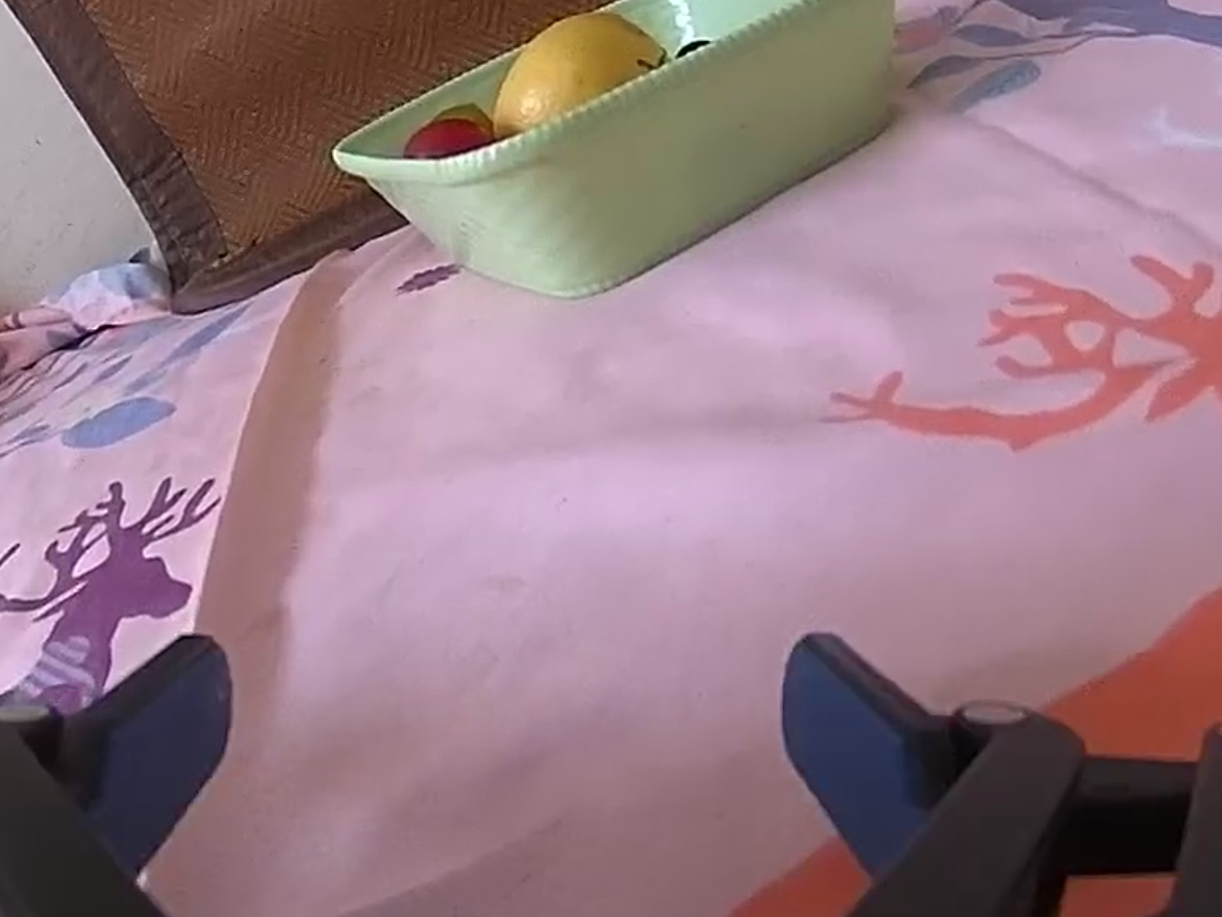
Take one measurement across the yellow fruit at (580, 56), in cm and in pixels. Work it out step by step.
Real span ≈ 5.1 cm
Edges: (496, 100), (636, 28)
Span in pixels = √((636 - 496)² + (100 - 28)²) = 157 px
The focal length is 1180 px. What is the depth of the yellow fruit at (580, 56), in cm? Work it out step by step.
Depth = focal length · real span / span in pixels = 1180 · 5.1 / 157 = 38.3 cm
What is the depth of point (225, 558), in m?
0.273
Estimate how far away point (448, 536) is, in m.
0.253
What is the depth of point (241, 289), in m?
0.548
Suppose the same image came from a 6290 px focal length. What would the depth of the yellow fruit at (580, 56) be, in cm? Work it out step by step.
Depth = focal length · real span / span in pixels = 6290 · 5.1 / 157 = 204.3 cm
